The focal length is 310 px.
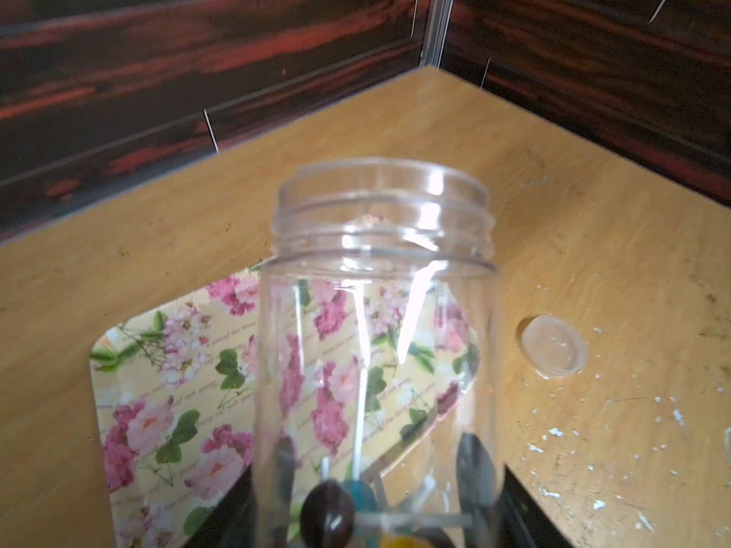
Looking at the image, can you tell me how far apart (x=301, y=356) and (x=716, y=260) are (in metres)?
0.56

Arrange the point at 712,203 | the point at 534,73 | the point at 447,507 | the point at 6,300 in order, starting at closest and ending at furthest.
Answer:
the point at 447,507 < the point at 6,300 < the point at 712,203 < the point at 534,73

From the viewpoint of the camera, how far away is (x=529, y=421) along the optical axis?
25.4cm

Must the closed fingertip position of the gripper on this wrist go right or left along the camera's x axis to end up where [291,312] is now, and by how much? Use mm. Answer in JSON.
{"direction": "left", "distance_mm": 17}

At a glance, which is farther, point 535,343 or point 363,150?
point 363,150

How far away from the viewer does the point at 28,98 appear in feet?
0.96

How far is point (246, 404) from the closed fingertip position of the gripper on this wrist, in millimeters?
183

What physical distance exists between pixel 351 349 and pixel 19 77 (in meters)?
0.42

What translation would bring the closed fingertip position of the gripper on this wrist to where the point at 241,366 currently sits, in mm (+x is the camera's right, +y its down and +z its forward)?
(-106, 22, 166)

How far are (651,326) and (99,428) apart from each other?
503mm

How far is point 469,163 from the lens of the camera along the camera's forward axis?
0.46 metres

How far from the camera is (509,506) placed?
0.197ft

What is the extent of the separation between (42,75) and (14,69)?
0.056ft

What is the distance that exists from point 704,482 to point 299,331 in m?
0.36

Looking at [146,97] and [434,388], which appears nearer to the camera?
[434,388]

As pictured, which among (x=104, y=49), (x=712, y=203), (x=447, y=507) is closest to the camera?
(x=447, y=507)

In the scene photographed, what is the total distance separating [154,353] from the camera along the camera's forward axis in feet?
0.86

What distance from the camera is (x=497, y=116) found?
549mm

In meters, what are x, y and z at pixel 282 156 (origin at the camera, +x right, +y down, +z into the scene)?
(-0.116, -0.155, 0.436)

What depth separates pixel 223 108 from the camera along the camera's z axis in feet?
1.41

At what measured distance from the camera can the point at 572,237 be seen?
0.38m

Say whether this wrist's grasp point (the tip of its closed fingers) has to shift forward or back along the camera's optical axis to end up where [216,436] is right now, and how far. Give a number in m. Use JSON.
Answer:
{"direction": "forward", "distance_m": 0.134}

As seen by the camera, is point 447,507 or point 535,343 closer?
point 447,507

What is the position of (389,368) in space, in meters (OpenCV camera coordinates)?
(0.005, 0.018, 0.061)

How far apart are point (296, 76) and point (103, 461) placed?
0.50 m

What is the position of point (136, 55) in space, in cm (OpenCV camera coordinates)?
(-24.4, -21.9, 33.4)

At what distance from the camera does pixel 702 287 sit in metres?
0.35
